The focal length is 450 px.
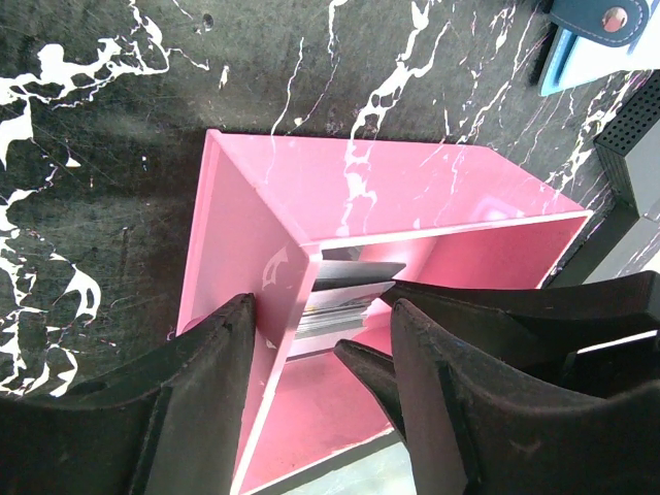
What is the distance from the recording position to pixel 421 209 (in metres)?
0.160

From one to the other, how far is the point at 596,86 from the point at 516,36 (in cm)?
10.7

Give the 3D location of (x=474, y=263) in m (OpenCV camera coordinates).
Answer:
(0.085, 0.009, 0.262)

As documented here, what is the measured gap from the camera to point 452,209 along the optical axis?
169mm

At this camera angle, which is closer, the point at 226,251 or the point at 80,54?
the point at 80,54

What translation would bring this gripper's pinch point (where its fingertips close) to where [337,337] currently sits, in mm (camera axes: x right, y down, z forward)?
(8, 36, 123)

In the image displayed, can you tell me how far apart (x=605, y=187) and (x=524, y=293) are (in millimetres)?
284

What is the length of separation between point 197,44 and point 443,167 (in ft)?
0.392

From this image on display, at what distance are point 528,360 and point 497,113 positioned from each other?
0.134 m

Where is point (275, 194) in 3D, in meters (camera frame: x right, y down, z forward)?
(-0.017, -0.016, 0.138)

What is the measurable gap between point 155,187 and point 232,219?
0.113 feet

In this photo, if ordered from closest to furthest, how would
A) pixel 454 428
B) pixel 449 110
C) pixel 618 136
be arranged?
pixel 454 428 → pixel 449 110 → pixel 618 136

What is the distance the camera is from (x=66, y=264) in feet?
0.533

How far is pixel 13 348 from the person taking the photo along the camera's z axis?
172 millimetres

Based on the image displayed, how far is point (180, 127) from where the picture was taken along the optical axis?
15.4 cm

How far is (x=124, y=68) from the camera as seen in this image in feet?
0.436

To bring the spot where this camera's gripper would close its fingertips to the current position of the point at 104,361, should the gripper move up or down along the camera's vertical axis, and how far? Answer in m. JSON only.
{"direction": "down", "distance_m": 0.033}

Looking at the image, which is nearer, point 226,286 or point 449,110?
point 226,286

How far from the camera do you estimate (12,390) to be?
18.5 cm

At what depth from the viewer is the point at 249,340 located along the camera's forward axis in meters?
0.134

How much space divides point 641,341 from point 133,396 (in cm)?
17.7

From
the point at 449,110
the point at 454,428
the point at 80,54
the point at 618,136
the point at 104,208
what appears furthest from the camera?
the point at 618,136

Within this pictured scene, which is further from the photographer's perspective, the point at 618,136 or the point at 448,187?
the point at 618,136

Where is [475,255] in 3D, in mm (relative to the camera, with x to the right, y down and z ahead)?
(86, 5, 262)

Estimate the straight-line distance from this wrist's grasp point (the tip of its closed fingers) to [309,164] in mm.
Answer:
52

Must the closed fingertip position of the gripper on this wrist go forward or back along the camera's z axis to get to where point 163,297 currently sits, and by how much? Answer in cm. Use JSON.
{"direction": "forward", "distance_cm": 4.9}

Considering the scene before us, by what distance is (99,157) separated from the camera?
0.145 m
